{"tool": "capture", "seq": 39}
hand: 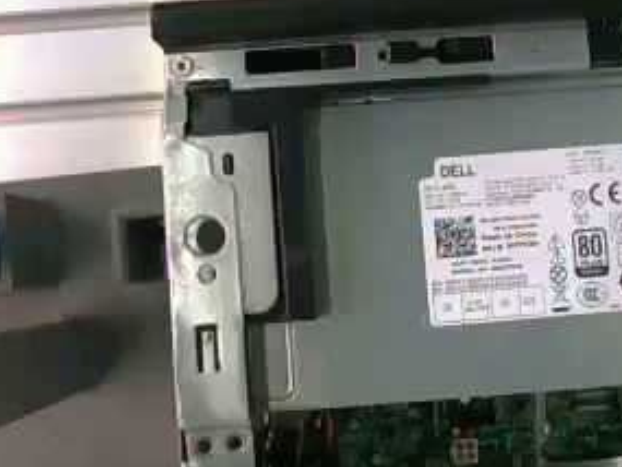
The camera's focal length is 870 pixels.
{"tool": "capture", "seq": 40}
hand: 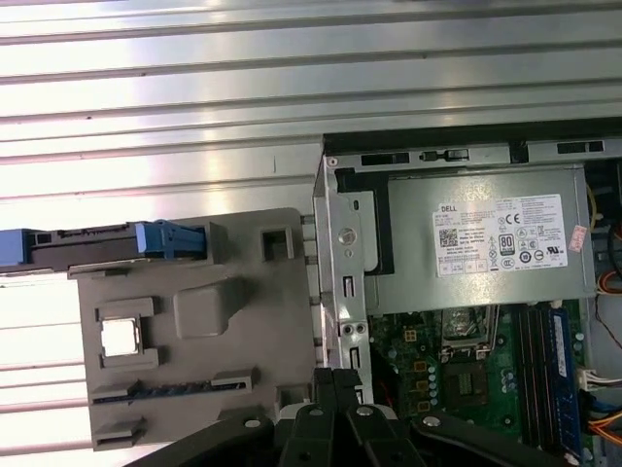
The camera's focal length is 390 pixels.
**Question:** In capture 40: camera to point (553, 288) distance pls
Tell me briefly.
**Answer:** Close to 222 mm.

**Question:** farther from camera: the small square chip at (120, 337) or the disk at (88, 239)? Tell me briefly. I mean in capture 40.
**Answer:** Farther: the small square chip

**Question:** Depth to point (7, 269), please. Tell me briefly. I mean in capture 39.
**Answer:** The depth is 344 mm.

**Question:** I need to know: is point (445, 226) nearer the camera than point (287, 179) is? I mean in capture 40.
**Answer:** yes

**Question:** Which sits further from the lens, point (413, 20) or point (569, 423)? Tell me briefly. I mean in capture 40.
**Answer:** point (413, 20)

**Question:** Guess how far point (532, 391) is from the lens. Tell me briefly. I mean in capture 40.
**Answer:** Around 354 mm.

